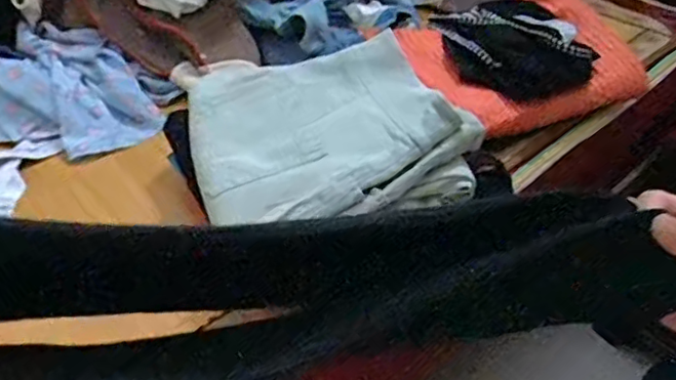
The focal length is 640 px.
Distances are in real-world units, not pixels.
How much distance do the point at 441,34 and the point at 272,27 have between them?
23.4cm

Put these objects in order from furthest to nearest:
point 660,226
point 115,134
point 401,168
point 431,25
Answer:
point 431,25 > point 115,134 > point 401,168 > point 660,226

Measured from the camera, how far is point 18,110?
808 mm

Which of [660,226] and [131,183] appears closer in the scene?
[660,226]

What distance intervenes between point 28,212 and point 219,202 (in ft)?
0.805

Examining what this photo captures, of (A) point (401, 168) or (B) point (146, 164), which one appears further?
(B) point (146, 164)

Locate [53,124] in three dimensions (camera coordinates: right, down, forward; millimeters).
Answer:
(-345, -81, 791)

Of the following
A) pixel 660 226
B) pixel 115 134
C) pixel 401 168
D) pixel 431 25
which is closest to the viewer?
pixel 660 226

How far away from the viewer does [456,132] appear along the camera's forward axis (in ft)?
1.932

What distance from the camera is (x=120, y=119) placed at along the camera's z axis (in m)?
0.808

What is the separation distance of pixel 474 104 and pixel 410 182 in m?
0.234

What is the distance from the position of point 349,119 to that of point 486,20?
0.311 m

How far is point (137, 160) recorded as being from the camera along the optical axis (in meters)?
0.773

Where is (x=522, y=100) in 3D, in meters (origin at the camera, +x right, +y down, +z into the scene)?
(0.232, -0.112, 0.782)

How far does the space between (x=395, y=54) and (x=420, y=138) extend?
15.1cm

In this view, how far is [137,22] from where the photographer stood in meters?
0.844

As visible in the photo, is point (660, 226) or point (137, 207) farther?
point (137, 207)

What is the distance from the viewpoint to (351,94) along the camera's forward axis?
25.63 inches

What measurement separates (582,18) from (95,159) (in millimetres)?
654

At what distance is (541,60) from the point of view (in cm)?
75.8

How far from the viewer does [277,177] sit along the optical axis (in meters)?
0.579

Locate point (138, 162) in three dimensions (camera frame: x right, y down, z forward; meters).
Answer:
(-0.236, -0.034, 0.770)

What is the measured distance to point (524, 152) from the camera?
73.8cm
